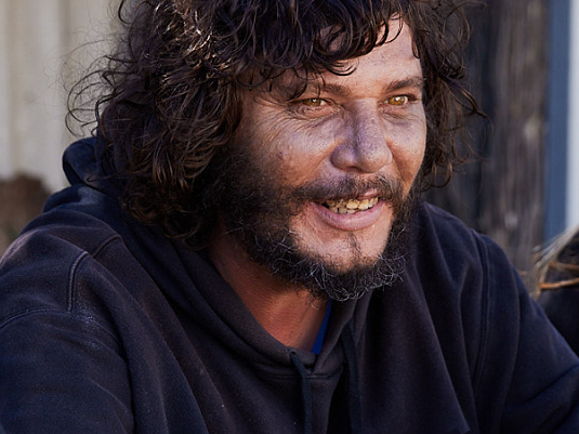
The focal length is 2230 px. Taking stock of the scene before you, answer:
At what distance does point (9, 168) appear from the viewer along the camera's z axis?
846 centimetres

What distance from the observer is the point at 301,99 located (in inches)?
152

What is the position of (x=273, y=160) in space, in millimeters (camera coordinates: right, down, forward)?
(-28, -99, 3919)

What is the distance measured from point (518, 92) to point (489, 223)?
523 mm

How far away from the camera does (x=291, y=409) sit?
4.01m

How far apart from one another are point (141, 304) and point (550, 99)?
4996 millimetres

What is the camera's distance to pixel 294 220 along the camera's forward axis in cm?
392

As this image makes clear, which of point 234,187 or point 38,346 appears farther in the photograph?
point 234,187

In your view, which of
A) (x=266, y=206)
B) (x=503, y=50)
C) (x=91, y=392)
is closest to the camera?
(x=91, y=392)

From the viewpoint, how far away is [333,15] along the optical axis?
3815 millimetres

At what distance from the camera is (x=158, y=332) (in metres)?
3.71

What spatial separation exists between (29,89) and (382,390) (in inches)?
176

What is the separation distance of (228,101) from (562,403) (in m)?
0.90

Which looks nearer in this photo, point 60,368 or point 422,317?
point 60,368

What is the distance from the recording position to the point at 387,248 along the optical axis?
4.07 m

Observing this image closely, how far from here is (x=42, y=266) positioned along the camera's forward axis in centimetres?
358

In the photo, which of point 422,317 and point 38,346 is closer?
point 38,346

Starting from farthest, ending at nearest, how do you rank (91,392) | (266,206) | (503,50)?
(503,50) > (266,206) > (91,392)

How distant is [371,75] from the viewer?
386 cm

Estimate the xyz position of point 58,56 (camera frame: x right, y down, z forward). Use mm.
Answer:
(-869, -604, 8408)

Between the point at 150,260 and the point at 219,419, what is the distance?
12.7 inches

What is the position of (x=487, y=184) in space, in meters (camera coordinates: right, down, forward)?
(0.75, -0.12, 8.52)

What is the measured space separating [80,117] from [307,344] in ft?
2.67
